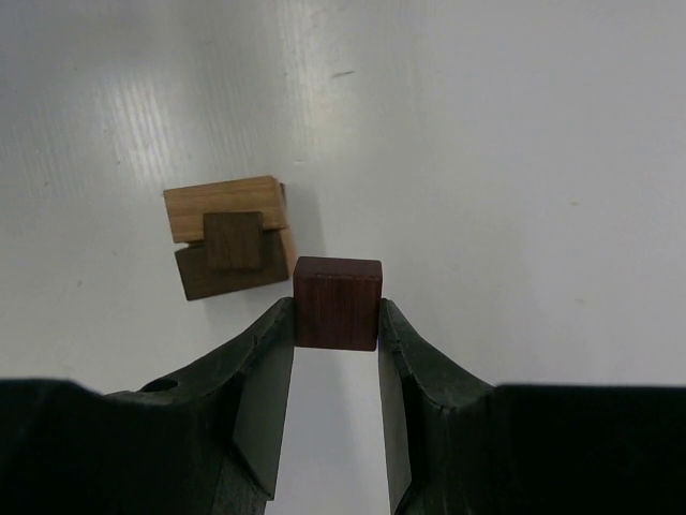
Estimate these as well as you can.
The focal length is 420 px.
<question>How far from the camera would you say the surface at column 445, row 58 is?</question>
<answer>12.1 inches</answer>
<question>How far from the camera would you say the surface at column 151, row 472 is?</question>
<answer>2.1 inches</answer>
<question>How far from the camera would you say the surface at column 297, row 282 is?</question>
<answer>5.6 inches</answer>
<question>How far from the camera would you say the surface at column 662, row 101 is?</question>
<answer>13.2 inches</answer>
<question>How far from the camera would you say the surface at column 599, row 138 is?</question>
<answer>13.1 inches</answer>
<question>How far from the camera would you say the surface at column 626, row 336 is?</question>
<answer>14.4 inches</answer>
